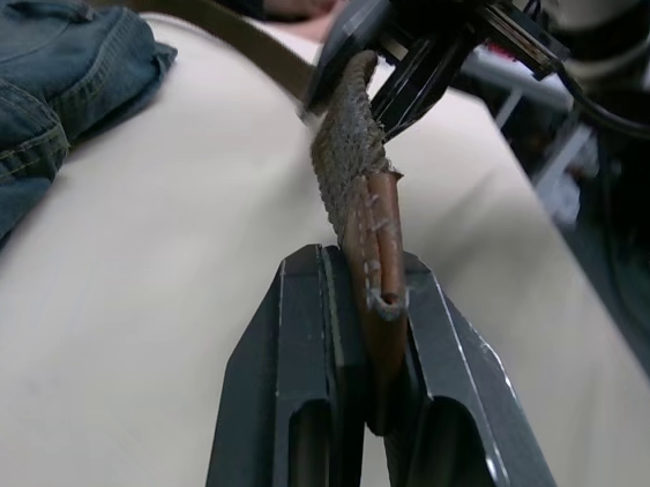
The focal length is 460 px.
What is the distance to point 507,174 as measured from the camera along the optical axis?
1.320ft

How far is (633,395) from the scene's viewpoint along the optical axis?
8.72 inches

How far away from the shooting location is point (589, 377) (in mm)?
222

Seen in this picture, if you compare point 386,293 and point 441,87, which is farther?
point 441,87

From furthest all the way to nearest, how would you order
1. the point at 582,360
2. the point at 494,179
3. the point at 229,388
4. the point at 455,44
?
the point at 494,179
the point at 582,360
the point at 455,44
the point at 229,388

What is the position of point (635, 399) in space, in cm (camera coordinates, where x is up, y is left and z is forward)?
(-7.7, -15.2, 21.9)

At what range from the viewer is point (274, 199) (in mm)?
254

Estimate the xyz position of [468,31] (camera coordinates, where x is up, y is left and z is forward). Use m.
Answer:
(0.079, -0.053, 0.166)

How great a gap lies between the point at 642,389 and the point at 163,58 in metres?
0.36

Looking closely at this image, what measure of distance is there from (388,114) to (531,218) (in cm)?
23.2

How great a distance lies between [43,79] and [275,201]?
13.3cm

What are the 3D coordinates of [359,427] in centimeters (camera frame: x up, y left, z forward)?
(-2.6, -0.5, 6.4)

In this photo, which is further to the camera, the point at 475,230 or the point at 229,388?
the point at 475,230

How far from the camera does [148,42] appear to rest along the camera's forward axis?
31.6cm

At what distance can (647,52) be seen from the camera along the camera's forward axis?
261 millimetres

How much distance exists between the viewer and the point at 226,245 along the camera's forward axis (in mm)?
213

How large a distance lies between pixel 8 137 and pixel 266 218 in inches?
4.75

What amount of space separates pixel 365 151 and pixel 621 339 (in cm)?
25.1

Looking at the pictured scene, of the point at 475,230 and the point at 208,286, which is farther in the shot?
the point at 475,230

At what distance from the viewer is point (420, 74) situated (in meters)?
0.16

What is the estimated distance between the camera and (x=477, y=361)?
63 millimetres

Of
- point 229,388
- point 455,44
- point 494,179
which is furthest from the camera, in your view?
point 494,179

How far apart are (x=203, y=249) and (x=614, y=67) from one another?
10.43 inches
